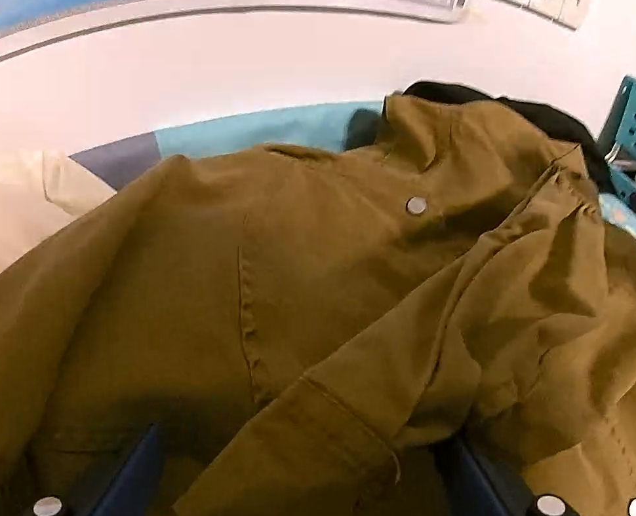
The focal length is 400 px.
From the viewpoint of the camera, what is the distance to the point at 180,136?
0.296 meters

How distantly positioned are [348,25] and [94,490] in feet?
1.180

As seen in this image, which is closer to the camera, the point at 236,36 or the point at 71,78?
the point at 71,78

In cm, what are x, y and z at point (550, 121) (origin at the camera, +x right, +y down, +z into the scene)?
(27.5, -17.2, 40.6)

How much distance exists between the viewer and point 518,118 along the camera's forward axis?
1.048ft

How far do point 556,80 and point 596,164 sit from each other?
0.169 meters

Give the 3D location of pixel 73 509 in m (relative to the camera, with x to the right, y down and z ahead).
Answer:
(-0.050, 0.049, 0.059)

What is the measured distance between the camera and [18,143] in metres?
0.226

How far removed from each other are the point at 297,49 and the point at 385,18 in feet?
0.301

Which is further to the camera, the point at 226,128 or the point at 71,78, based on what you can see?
the point at 226,128

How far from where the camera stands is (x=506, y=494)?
70 millimetres

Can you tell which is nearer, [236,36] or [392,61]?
[236,36]

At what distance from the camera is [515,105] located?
16.56 inches

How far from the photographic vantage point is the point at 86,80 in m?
0.231

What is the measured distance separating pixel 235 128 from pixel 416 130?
145 millimetres

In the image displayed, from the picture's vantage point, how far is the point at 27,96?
0.688ft

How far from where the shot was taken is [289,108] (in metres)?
0.339
